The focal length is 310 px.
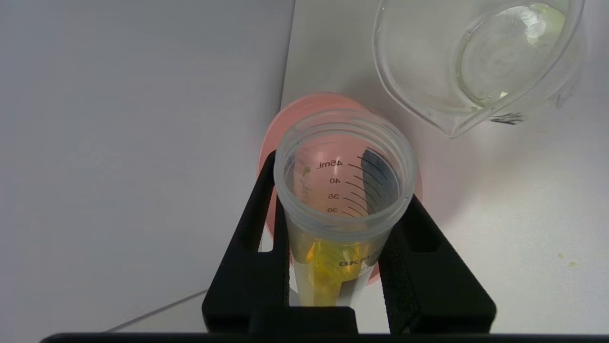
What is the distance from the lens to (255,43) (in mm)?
310

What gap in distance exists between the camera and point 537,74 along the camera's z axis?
0.19 m

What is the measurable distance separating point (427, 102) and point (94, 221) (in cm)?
28.4

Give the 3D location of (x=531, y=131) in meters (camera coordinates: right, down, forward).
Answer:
(0.149, -0.025, 0.197)

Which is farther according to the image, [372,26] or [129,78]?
[372,26]

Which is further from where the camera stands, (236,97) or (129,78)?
(236,97)

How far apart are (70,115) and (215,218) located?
0.17m

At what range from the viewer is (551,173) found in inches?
7.60

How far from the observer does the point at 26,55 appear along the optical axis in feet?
0.62

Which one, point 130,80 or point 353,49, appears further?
point 353,49

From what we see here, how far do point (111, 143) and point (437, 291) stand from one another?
0.25 m

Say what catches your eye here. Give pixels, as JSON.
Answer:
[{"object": "pink bowl", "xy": [285, 124]}]

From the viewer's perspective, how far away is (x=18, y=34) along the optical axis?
0.18 m

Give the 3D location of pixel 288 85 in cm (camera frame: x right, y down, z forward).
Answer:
(-1.5, -9.5, 34.7)

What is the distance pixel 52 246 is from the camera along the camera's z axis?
231mm

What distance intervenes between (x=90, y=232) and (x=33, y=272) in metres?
0.04

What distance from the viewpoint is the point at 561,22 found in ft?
0.60

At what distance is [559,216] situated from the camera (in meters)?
0.19
